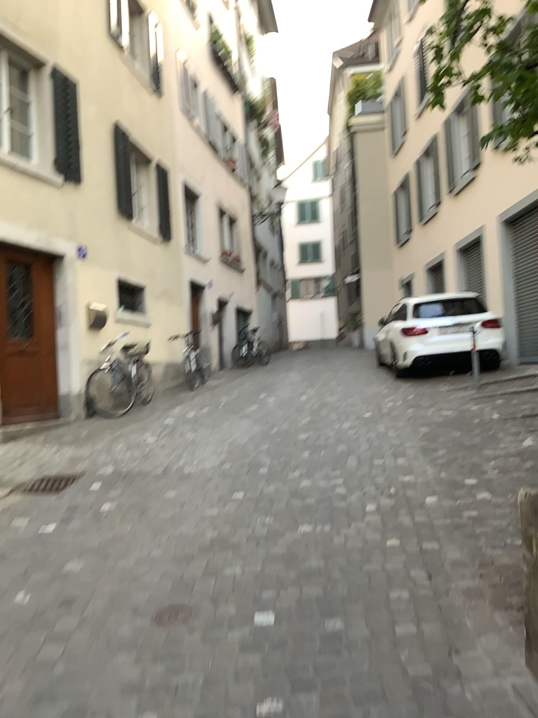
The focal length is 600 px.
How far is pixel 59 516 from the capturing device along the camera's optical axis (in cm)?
408

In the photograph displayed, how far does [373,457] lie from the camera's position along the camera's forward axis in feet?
16.2

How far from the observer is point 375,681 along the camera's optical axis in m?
2.08

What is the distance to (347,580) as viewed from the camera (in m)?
2.84

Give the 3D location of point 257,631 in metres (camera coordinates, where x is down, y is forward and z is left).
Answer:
(1.13, 2.47, 0.05)

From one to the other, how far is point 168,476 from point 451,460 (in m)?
2.24

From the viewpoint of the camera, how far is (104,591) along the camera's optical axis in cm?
296

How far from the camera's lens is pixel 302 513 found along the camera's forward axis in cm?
381

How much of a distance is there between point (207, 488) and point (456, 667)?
2624mm

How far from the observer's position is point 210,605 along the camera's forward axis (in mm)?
2719

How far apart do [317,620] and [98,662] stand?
893 millimetres

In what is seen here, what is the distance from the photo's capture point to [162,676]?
7.31 feet

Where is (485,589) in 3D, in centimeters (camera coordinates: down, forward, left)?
(102, 264, -95)

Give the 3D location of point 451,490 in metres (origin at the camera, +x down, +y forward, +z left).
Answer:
(0.88, 3.96, -1.20)

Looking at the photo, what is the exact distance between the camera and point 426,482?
164 inches

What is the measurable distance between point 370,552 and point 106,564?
56.2 inches
